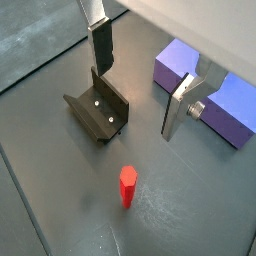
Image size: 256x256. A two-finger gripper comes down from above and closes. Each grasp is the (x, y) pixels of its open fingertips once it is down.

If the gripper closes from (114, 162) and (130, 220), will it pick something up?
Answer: Yes

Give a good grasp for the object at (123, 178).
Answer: [[112, 186], [143, 187]]

